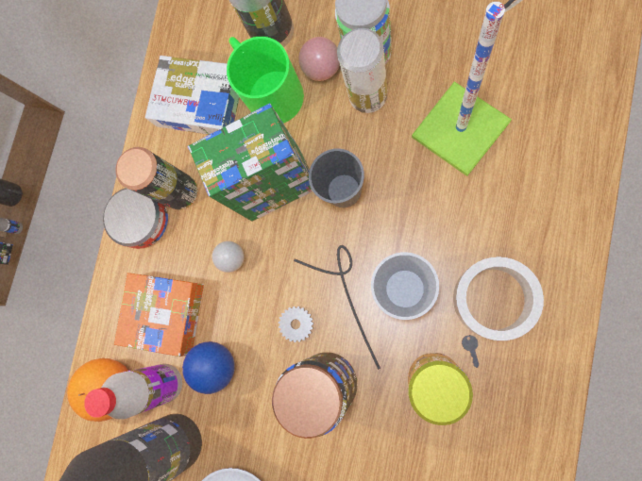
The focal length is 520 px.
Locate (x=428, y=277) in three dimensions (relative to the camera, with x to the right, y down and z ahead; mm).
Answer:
(129, 45, 630)

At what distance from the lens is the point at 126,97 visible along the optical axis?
1.792m

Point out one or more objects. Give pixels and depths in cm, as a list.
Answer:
- box (159, 314): 69.1 cm
- can (134, 219): 72.1 cm
- bottle (114, 476): 50.9 cm

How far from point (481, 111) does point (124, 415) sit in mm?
575

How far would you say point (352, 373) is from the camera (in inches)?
25.63

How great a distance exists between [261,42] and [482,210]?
35.7cm

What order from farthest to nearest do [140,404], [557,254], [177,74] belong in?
[177,74], [557,254], [140,404]

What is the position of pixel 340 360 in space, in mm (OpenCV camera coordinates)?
(24, 147, 641)

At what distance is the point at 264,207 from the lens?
696 millimetres

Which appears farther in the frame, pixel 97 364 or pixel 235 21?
pixel 235 21

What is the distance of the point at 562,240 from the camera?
66.1cm

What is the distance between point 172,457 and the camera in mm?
612

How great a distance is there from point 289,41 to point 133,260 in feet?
1.272

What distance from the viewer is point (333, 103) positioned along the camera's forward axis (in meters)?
0.734

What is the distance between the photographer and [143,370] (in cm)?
64.9

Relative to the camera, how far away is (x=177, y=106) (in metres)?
0.730

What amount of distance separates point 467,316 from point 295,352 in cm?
22.9

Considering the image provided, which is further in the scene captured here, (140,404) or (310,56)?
(310,56)
